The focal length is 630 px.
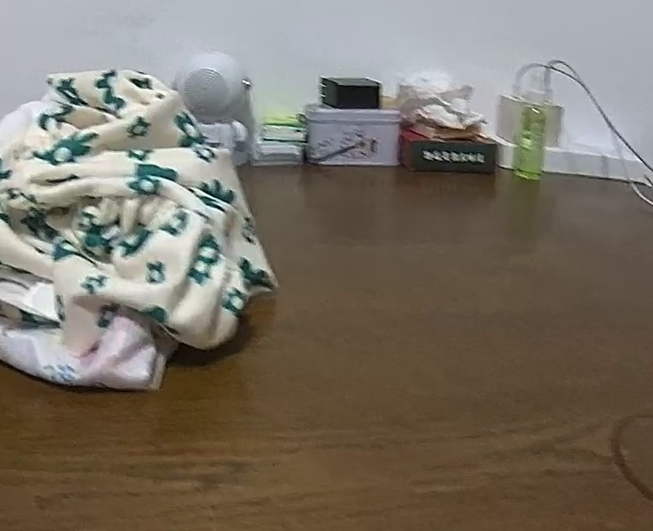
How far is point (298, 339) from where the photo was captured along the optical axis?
1.071 feet

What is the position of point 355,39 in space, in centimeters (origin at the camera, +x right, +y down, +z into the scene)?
(3.8, -27.2, 71.1)

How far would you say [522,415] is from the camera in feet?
0.881

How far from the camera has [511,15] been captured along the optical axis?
2.327ft

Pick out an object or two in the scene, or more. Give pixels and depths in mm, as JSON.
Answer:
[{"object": "brown wooden table", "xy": [347, 407], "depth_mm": 270}, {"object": "pale pink-white garment", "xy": [79, 353], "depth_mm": 276}]

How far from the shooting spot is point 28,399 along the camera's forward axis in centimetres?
27.0

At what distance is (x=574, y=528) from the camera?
0.666 ft

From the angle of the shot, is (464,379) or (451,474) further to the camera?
(464,379)

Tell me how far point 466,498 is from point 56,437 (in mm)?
174

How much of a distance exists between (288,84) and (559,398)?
21.43 inches

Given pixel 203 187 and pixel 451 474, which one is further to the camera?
pixel 203 187

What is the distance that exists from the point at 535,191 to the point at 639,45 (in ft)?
1.035

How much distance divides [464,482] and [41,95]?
2.235 ft

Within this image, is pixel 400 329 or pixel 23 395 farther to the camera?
pixel 400 329

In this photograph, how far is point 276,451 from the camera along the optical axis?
242 mm

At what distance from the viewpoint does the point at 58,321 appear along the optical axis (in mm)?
277

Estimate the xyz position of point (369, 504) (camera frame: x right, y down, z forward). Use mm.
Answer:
(17, 86, 215)

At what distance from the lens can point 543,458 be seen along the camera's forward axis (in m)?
0.241
